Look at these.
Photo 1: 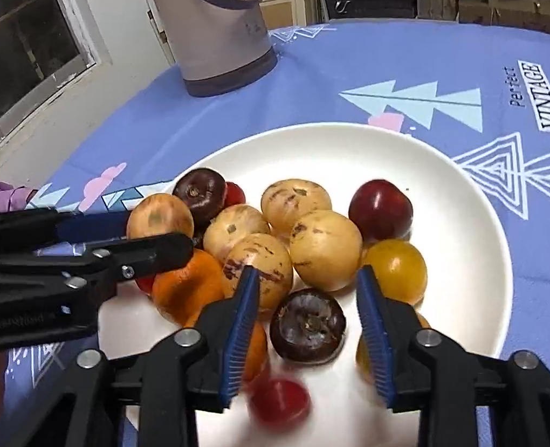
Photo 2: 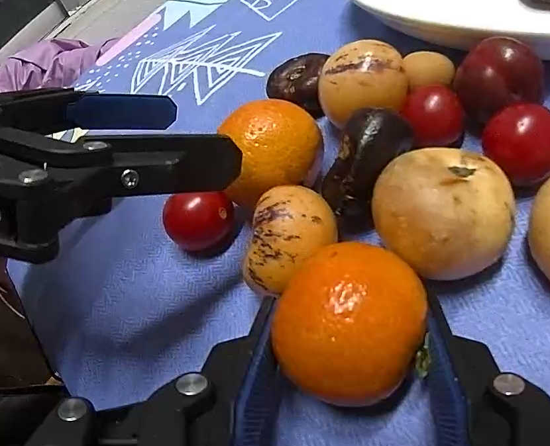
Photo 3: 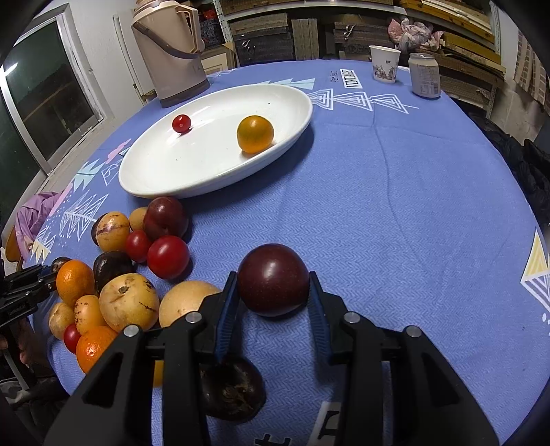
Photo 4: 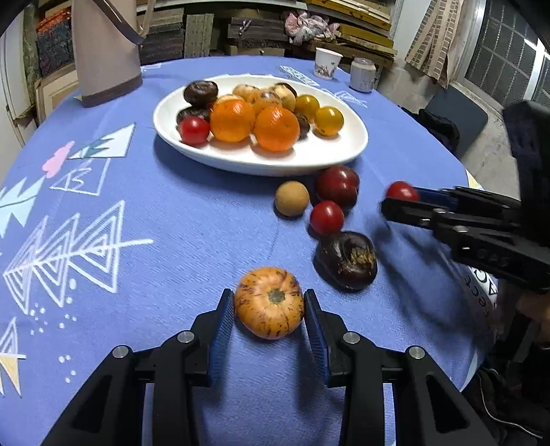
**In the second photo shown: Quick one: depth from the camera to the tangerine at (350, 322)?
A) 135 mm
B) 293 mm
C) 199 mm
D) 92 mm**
D

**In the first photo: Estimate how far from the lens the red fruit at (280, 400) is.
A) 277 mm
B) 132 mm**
B

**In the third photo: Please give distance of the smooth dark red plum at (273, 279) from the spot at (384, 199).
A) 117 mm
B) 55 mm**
A

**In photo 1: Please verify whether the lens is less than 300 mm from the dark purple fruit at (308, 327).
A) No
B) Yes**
B

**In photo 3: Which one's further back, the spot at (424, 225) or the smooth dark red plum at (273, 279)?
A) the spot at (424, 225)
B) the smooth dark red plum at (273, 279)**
A

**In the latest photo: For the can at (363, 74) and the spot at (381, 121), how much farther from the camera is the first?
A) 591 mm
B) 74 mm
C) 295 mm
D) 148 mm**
B

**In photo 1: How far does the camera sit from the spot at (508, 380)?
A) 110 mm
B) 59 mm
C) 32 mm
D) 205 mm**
B

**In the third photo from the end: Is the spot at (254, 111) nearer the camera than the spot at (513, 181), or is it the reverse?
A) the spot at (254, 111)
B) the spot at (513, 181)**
B

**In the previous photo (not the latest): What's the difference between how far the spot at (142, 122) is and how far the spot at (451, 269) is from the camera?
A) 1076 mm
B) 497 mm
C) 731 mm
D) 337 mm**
D

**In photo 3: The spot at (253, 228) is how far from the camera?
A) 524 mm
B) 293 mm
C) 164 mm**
C

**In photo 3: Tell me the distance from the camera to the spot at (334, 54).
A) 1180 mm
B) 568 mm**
A

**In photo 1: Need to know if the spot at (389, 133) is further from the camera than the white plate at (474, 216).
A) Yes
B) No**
A

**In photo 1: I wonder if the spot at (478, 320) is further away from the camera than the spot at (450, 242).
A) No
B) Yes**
A

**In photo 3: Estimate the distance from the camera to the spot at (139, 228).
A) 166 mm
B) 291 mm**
A

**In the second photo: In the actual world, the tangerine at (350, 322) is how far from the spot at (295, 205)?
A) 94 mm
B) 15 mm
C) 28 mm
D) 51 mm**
D

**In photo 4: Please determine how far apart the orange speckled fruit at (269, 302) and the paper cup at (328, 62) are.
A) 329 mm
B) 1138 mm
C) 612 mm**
C

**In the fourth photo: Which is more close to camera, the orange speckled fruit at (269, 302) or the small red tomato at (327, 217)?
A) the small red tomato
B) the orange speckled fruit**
B

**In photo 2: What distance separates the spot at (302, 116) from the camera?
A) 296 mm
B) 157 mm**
B

